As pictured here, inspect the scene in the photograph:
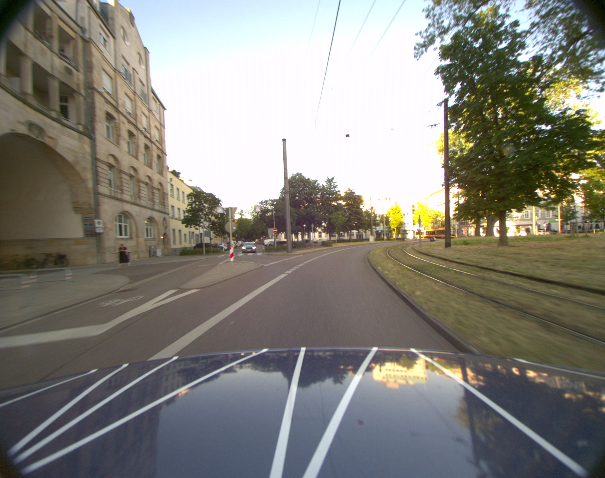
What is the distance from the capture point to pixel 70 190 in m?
15.3

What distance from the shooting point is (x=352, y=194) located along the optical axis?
46321 millimetres

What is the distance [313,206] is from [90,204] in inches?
1081

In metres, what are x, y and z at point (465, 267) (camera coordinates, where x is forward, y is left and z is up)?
(9.15, -6.97, -1.12)

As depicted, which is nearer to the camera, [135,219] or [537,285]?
[537,285]

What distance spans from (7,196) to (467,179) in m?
31.5

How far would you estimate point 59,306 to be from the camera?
19.3 feet

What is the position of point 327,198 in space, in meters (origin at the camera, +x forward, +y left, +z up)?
(38.53, -4.37, 7.80)

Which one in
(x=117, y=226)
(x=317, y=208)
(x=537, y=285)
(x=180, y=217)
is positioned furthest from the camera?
(x=317, y=208)

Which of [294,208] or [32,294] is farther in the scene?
[294,208]

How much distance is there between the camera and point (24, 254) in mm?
15137

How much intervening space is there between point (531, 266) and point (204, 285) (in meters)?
11.7

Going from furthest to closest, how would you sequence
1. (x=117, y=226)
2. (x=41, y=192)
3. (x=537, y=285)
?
(x=117, y=226) → (x=41, y=192) → (x=537, y=285)

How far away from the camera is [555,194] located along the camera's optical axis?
523 inches

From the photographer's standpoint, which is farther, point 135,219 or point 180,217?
point 180,217

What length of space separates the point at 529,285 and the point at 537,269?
5.63ft

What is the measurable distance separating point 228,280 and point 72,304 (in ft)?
14.2

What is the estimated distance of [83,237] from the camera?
1583 centimetres

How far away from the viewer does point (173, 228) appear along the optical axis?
101 feet

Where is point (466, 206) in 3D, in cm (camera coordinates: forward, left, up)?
(1347, -1030, 218)

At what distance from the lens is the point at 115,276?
11.3m

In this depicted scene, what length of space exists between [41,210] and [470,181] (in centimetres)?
3092

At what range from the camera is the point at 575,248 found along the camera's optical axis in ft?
35.2
